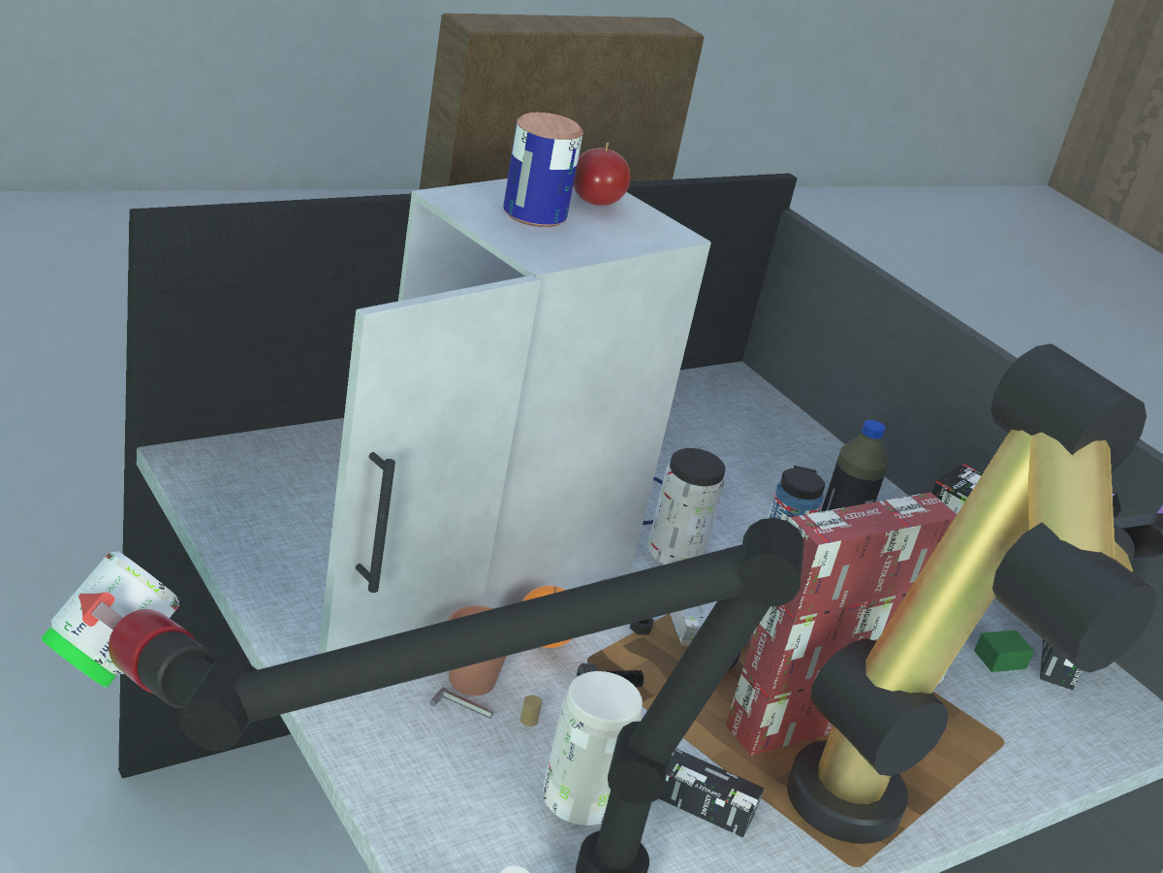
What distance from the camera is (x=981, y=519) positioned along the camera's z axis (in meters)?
1.412

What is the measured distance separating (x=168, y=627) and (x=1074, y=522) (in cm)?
83.3

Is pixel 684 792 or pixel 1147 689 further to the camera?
pixel 1147 689

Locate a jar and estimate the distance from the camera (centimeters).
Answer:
(96, 637), 135.5 centimeters

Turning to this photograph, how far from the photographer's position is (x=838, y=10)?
15.879 ft

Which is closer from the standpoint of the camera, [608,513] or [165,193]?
[608,513]

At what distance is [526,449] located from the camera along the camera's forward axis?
1.626 meters

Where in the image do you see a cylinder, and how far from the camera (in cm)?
[531,710], 158.5 cm

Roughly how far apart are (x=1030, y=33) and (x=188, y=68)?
10.049 ft

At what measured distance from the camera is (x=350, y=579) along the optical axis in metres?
1.521

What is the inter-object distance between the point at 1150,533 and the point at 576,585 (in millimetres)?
711

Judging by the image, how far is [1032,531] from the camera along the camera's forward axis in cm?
132.9

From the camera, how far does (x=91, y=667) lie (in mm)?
1357

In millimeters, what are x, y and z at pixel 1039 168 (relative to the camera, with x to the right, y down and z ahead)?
(1811, -1060, 5656)

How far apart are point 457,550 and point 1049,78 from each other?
4509 millimetres

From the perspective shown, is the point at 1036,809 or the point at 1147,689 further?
the point at 1147,689

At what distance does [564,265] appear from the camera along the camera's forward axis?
1529mm

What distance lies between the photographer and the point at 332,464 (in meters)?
1.978

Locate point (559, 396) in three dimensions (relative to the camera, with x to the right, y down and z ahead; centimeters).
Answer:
(-2.5, -4.5, 161.6)
